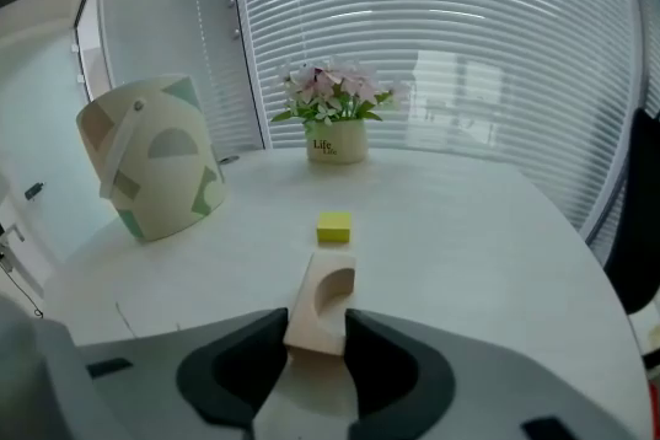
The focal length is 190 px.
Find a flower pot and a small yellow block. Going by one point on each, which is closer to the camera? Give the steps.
Flower pot: pixel (336, 139), depth ≈ 31.2 cm
Small yellow block: pixel (333, 229), depth ≈ 16.4 cm
Compare the depths: 16.4 < 31.2
Closer: small yellow block
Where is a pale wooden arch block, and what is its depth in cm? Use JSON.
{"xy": [327, 282], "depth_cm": 12.1}
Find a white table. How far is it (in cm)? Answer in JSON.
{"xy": [477, 239], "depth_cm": 15.1}
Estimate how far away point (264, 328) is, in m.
0.078
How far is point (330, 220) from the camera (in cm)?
17.2
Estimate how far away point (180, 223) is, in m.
0.205
